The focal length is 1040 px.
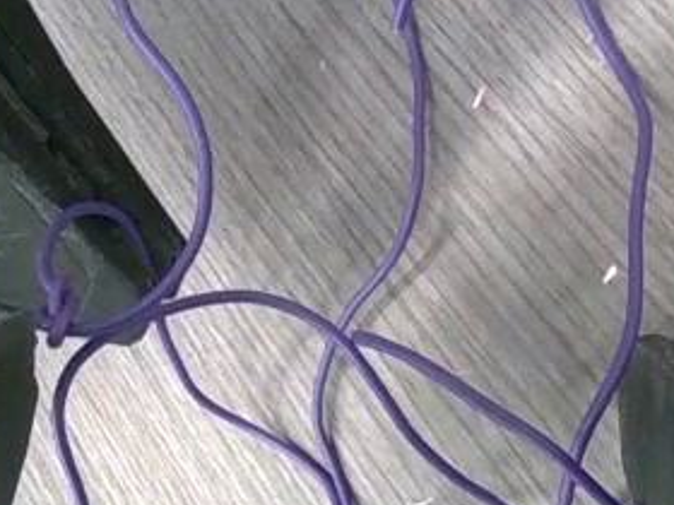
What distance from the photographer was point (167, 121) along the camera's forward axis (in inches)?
8.40

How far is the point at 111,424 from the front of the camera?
237 millimetres

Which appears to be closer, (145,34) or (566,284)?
(566,284)

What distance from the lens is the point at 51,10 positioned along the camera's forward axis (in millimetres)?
234

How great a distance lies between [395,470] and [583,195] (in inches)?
2.43

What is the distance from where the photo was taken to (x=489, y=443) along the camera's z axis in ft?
0.565

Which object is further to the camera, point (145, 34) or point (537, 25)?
point (145, 34)

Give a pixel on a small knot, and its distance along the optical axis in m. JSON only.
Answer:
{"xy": [66, 301], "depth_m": 0.168}

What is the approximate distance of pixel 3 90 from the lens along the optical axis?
0.489 ft

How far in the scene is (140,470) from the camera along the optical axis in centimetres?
23.3

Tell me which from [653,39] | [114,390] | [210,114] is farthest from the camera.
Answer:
[114,390]

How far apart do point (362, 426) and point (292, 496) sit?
0.081 feet

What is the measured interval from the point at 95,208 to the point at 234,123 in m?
0.049

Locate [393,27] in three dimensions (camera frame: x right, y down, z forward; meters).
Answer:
(0.009, -0.038, 0.173)

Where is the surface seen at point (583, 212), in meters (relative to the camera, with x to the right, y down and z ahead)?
(0.037, -0.006, 0.156)

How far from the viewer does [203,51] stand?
0.672ft

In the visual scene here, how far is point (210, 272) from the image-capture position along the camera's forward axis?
211 mm

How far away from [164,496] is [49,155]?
0.099 meters
